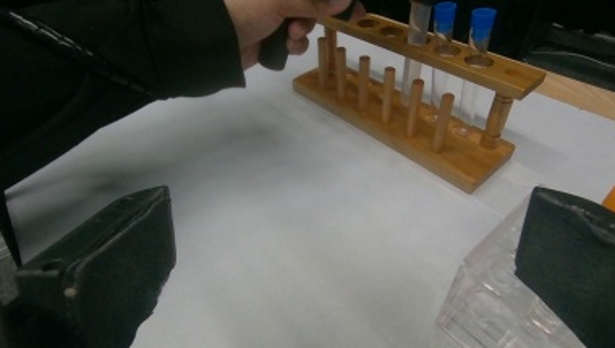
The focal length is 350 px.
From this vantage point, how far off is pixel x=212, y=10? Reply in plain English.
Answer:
Maybe 0.241 meters.
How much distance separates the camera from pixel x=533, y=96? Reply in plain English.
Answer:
The depth is 0.390 meters.
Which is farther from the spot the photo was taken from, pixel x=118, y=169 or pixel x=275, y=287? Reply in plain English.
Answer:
Pixel x=118, y=169 is deeper.
